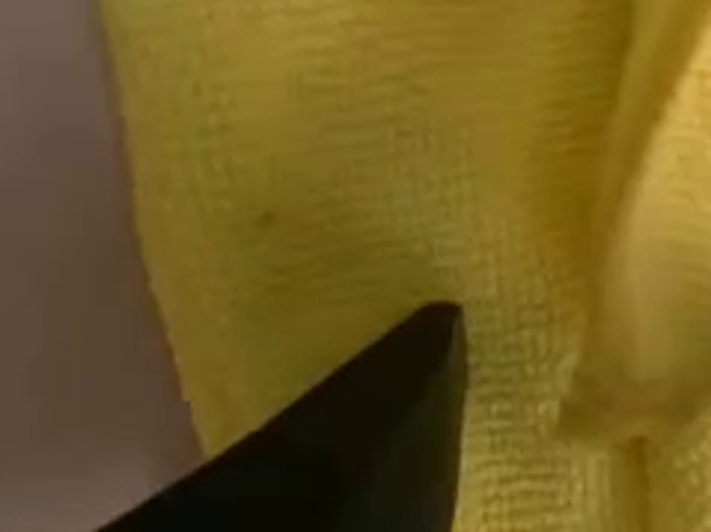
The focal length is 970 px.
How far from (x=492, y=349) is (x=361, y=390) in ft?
0.09

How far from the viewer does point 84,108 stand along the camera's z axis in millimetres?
107

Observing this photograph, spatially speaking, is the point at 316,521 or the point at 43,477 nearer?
the point at 316,521

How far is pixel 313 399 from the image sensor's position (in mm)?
83

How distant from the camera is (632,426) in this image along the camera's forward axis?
0.356ft

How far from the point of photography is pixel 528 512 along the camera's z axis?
109 millimetres

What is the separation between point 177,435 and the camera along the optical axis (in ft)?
0.36

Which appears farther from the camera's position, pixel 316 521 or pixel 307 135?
pixel 307 135

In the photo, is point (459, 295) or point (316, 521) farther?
point (459, 295)

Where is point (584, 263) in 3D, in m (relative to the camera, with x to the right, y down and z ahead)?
(0.026, 0.000, 0.109)

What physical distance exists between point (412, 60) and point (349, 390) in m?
0.04

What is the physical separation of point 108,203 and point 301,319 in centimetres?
2.4

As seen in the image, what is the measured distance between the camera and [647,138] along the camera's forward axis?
0.350 ft

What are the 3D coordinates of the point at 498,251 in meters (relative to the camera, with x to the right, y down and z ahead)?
(0.016, -0.002, 0.107)

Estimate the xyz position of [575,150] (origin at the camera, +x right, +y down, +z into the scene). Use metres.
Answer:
(0.026, -0.013, 0.110)

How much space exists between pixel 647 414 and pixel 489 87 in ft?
0.14

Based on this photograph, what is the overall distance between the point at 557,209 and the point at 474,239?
0.01 meters

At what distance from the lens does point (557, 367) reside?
0.11m

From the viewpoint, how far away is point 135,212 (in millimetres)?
107

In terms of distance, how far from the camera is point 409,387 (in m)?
0.08
